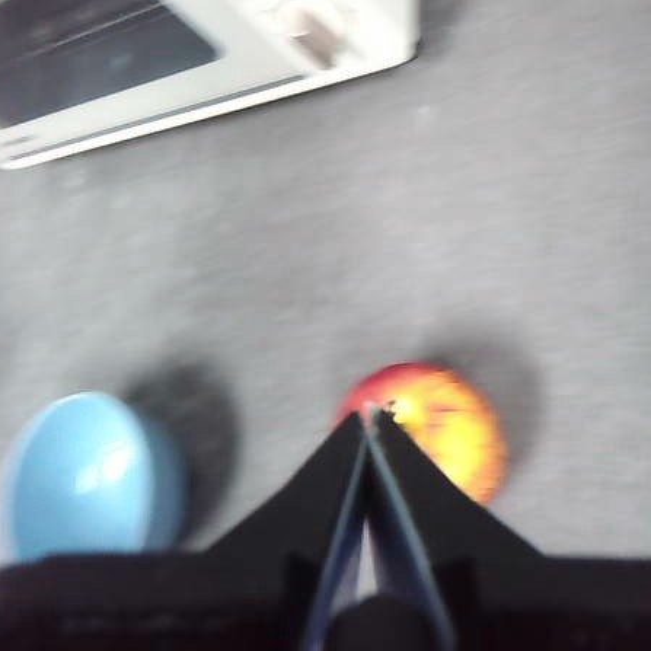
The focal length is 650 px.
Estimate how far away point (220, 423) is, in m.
0.412
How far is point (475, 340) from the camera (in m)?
0.344
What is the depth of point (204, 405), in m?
0.422
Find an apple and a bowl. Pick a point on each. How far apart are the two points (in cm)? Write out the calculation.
Apple: pixel (436, 424), depth ≈ 27.7 cm
Bowl: pixel (91, 478), depth ≈ 43.2 cm
Difference across the image ≈ 22.1 cm
Depth difference = 43.2 − 27.7 = 15.5 cm
Distance = √(difference across the image² + depth difference²) = √(22.1² + 15.5²) = 27.0 cm
